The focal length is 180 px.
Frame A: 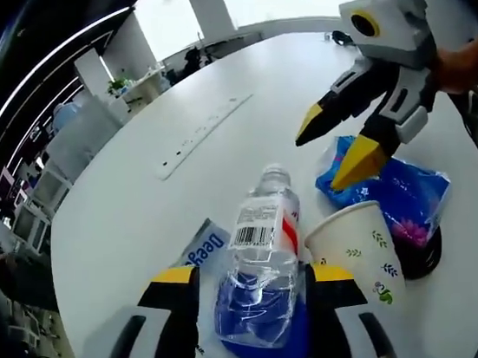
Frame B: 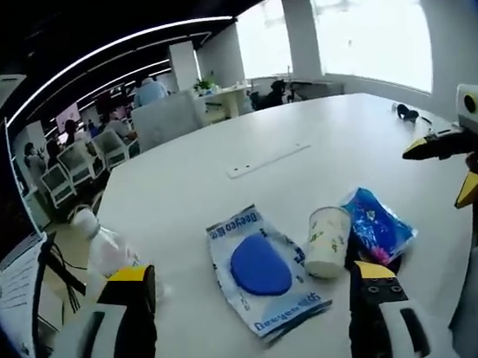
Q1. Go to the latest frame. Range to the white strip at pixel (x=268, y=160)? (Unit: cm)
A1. Around 52.0cm

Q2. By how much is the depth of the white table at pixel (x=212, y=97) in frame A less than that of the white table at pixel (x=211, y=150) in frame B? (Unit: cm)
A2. 18.5cm

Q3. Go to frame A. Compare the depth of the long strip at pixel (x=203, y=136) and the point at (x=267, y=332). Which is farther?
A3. The long strip at pixel (x=203, y=136)

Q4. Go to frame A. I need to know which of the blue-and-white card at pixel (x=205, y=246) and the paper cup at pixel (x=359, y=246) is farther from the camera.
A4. The blue-and-white card

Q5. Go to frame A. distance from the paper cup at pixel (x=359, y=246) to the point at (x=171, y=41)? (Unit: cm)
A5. Around 404.8cm

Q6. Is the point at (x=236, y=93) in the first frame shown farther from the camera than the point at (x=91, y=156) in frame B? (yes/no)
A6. No

